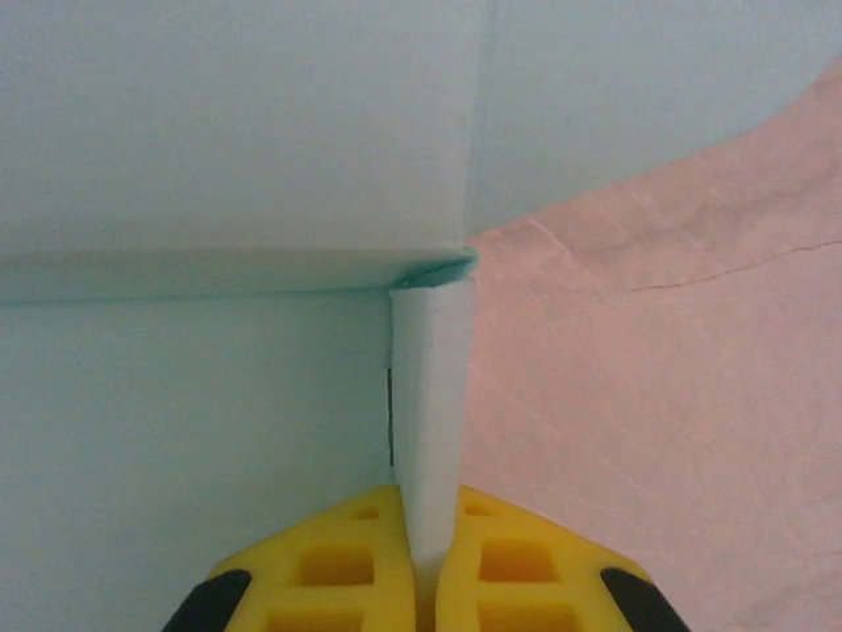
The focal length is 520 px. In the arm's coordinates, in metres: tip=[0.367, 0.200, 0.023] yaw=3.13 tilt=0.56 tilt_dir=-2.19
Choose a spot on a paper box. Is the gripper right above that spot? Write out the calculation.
Paper box: at (428, 395)
Spot straight below the gripper: (403, 491)
Error right in the image: about -0.007 m, after correcting for the viewing angle (in raw pixels, the point is right of the landing spot)
Error up in the image: about 0.025 m
Image right, in the arm's axes = (cos(yaw), sin(yaw)) = (cos(3.13), sin(3.13)) = (-1.000, 0.012)
Image up, in the arm's axes = (-sin(yaw), cos(yaw)) = (-0.012, -1.000)
Move = error right * image right + error up * image up = -0.007 * (-1.000, 0.012) + 0.025 * (-0.012, -1.000) = (0.007, -0.025) m
New position = tip + move = (0.367, 0.200) + (0.007, -0.025) = (0.374, 0.175) m
Length of the move = sqrt(0.007^2 + (-0.025)^2) = 0.026 m
Lined up (within 0.02 m)? 0.026 >= 0.02, so no
